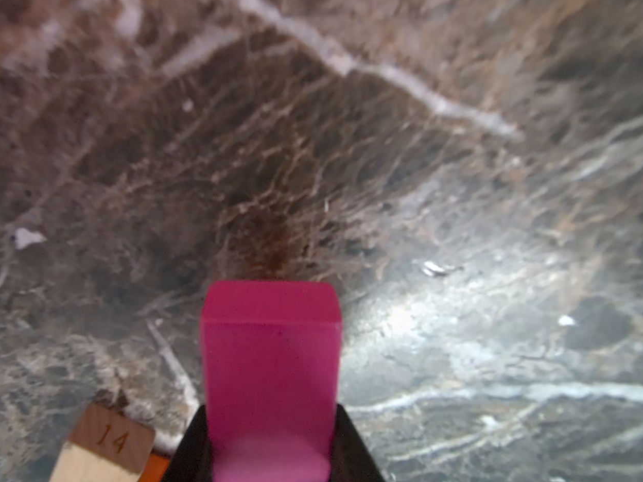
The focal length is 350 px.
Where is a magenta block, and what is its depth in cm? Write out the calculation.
Pixel: (270, 326)
Endpoints: (206, 404), (335, 405)
Size in the image = √((335 − 206)² + (405 − 404)²) = 129 px
Real size ≈ 2.8 cm
Depth = focal length × real size ÷ size in the image = 350 × 2.8 ÷ 129 = 7.6 cm
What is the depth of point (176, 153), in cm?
8.7
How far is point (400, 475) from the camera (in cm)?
11.7
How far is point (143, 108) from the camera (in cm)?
8.5
